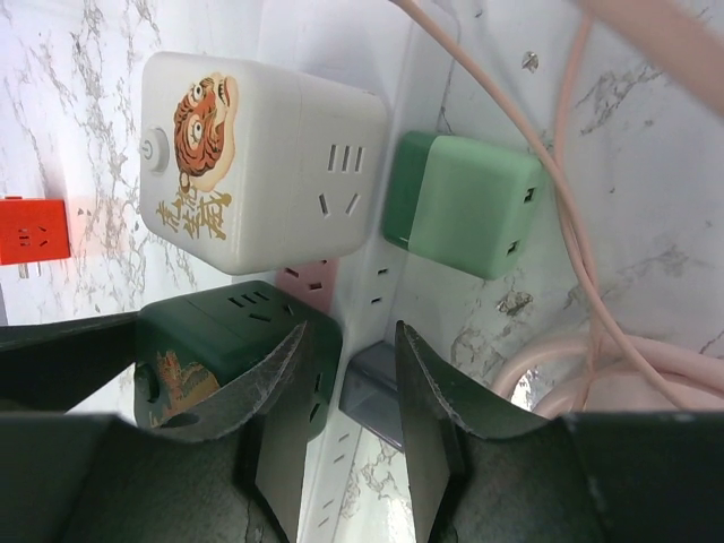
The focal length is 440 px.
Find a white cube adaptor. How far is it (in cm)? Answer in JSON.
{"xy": [260, 153], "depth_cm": 11.3}
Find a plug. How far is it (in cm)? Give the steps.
Pixel: (464, 195)
Edges: (391, 179), (531, 224)
Size in pixels = √((531 − 391)² + (224 − 179)²) = 147 px
True size ≈ 4.9 cm
Depth = focal length × true size ÷ size in pixels = 440 × 4.9 ÷ 147 = 14.7 cm
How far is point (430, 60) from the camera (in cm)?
15.2
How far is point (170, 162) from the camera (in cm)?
12.9
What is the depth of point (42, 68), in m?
0.417
